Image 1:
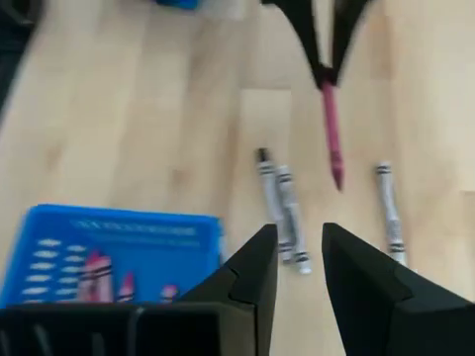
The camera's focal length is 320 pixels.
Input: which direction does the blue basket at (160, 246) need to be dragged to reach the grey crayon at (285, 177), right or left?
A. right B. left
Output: A.
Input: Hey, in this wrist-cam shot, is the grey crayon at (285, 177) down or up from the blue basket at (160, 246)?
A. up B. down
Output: A.
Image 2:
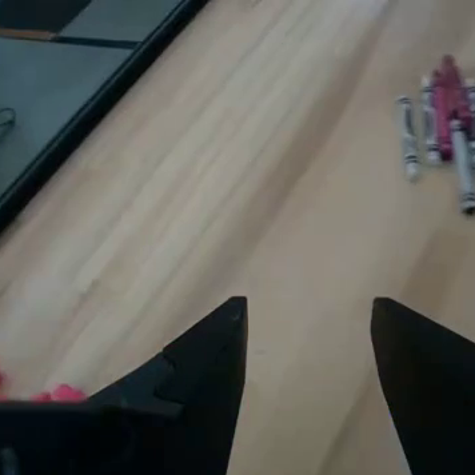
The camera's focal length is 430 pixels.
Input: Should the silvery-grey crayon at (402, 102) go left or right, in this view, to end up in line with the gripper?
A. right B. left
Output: B.
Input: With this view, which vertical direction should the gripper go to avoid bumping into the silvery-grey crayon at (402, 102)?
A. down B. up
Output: A.
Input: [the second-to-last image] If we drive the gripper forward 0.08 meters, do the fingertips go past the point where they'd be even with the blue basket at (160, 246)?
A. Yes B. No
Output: B.
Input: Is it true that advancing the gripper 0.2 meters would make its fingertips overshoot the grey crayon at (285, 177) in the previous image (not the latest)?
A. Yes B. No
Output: A.
